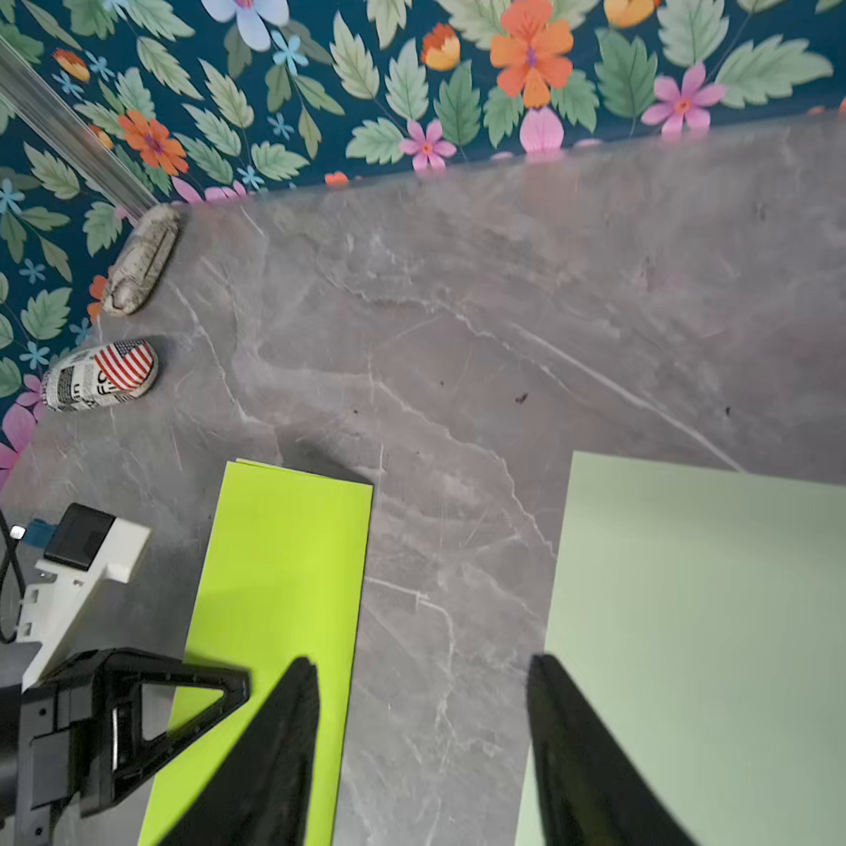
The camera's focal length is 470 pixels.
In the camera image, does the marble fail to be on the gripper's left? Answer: yes
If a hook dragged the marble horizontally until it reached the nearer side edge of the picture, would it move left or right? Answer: right
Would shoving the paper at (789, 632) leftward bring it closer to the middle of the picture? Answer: yes
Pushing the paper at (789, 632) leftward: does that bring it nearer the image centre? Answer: yes
